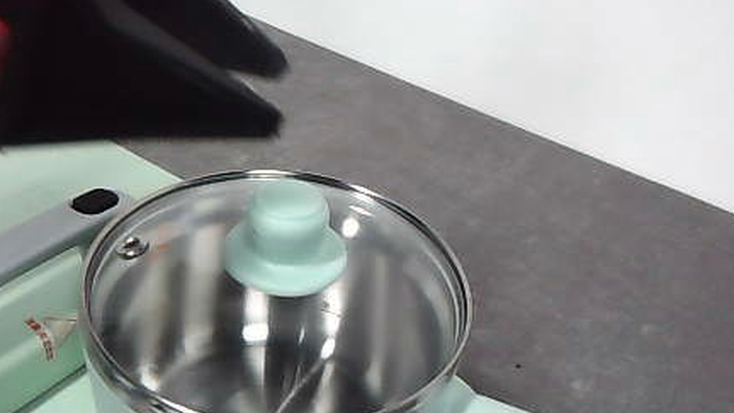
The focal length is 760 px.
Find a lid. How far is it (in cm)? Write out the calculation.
Position in the image: (327, 265)
Edge pixels: (83, 306), (467, 313)
Size in pixels = sqrt((467 - 83)^2 + (313 - 306)^2) = 384 px
Real size: about 15.4 cm
Depth = focal length * real size / size in pixels = 760 * 15.4 / 384 = 30.5 cm
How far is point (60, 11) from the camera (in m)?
0.210
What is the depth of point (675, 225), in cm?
64.1
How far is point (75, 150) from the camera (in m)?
0.472
